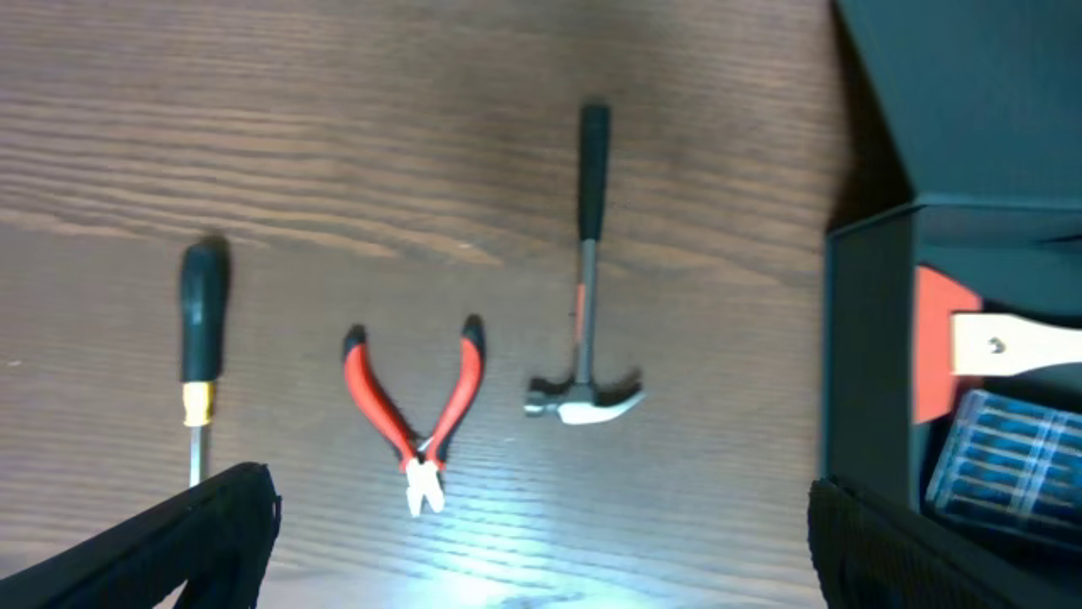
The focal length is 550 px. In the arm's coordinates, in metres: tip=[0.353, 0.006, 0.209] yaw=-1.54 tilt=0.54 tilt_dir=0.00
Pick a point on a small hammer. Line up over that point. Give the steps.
Small hammer: pixel (568, 398)
Going straight down, the gripper lands at: (533, 398)
Offset right in the image ≈ 0.019 m
Offset up in the image ≈ 0.000 m
Image right, in the arm's axes = (cos(yaw), sin(yaw)) = (cos(-1.54), sin(-1.54)) = (0.031, -1.000)
Image up, in the arm's axes = (-sin(yaw), cos(yaw)) = (1.000, 0.031)
Move = offset right × image right + offset up × image up = 0.019 × (0.031, -1.000) + 0.000 × (1.000, 0.031) = (0.001, -0.019) m
New position = tip + move = (0.353, 0.006) + (0.001, -0.019) = (0.354, -0.013) m
Length of the move = √(0.001² + (-0.019)²) = 0.019 m
Already lined up (within 0.02 m)? 0.019 < 0.02, so yes
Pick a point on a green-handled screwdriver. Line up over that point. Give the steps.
Green-handled screwdriver: pixel (205, 268)
Going straight down, the gripper lands at: (533, 398)
Offset right in the image ≈ -0.181 m
Offset up in the image ≈ 0.069 m
Image right, in the arm's axes = (cos(yaw), sin(yaw)) = (cos(-1.54), sin(-1.54)) = (0.031, -1.000)
Image up, in the arm's axes = (-sin(yaw), cos(yaw)) = (1.000, 0.031)
Move = offset right × image right + offset up × image up = -0.181 × (0.031, -1.000) + 0.069 × (1.000, 0.031) = (0.063, 0.183) m
New position = tip + move = (0.353, 0.006) + (0.063, 0.183) = (0.416, 0.189) m
Length of the move = √(0.063² + 0.183²) = 0.194 m
Already lined up (within 0.02 m)? 0.194 ≥ 0.02, so no
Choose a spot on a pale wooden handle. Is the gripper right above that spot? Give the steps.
Pale wooden handle: pixel (1005, 345)
Going straight down, the gripper lands at: (533, 398)
Offset right in the image ≈ 0.257 m
Offset up in the image ≈ 0.031 m
Image right, in the arm's axes = (cos(yaw), sin(yaw)) = (cos(-1.54), sin(-1.54)) = (0.031, -1.000)
Image up, in the arm's axes = (-sin(yaw), cos(yaw)) = (1.000, 0.031)
Move = offset right × image right + offset up × image up = 0.257 × (0.031, -1.000) + 0.031 × (1.000, 0.031) = (0.039, -0.256) m
New position = tip + move = (0.353, 0.006) + (0.039, -0.256) = (0.392, -0.250) m
Length of the move = √(0.039² + (-0.256)²) = 0.259 m
Lined up (within 0.02 m)? 0.259 ≥ 0.02, so no
